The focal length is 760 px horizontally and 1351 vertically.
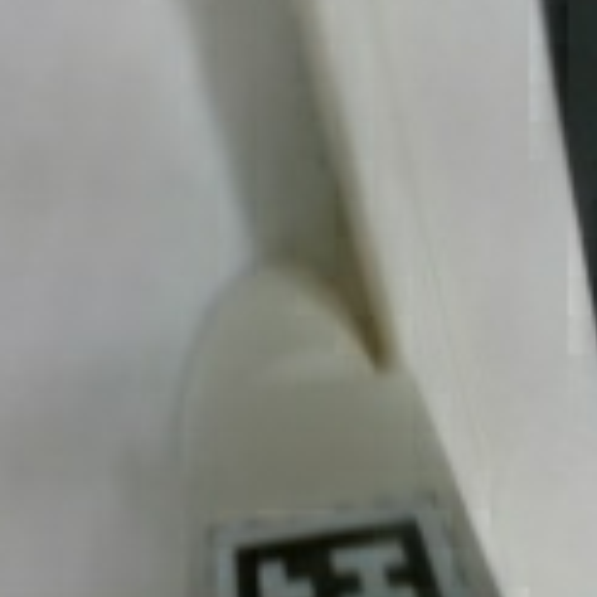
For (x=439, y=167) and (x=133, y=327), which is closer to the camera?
(x=439, y=167)

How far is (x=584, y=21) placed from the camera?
0.441 feet

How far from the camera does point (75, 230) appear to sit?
122 mm

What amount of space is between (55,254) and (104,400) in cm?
1.6

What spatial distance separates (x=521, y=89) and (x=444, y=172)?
12 mm

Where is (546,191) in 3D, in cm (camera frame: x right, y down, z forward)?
(3.4, -0.8, 10.6)

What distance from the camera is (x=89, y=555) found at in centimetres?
13.2

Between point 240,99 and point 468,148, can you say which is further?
point 240,99

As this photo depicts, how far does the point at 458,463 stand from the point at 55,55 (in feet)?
0.228

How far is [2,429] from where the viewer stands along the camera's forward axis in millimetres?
126

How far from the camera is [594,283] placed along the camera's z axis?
144 mm

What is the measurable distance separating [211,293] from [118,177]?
0.018m

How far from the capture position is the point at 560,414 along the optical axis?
113 mm

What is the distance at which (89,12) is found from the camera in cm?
11.7

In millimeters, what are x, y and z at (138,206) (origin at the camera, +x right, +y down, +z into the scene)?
(-26, -8, 124)

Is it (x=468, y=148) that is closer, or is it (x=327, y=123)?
(x=468, y=148)

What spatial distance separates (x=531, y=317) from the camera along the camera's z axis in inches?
4.29

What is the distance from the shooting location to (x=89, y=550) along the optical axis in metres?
0.132

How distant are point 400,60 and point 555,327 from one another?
3.3 cm

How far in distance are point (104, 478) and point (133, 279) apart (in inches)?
0.81

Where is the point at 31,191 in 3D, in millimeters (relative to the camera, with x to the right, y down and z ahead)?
(-42, -9, 120)
